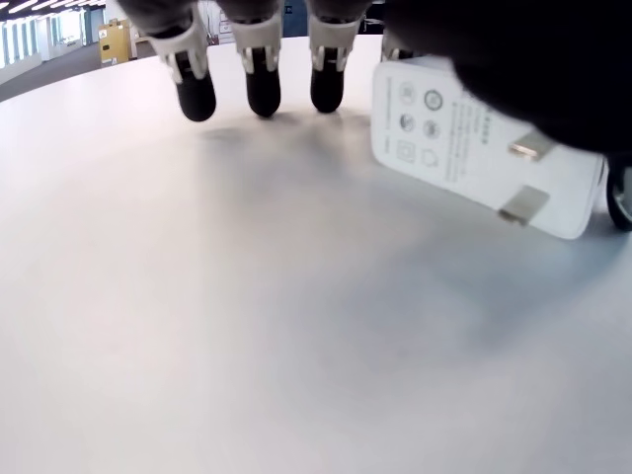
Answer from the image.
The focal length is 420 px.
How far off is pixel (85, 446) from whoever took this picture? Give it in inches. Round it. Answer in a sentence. Pixel (85, 446) has a depth from the camera of 2 inches.
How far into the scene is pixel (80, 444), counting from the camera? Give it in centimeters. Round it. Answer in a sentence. The estimated depth of pixel (80, 444) from the camera is 5 centimeters.
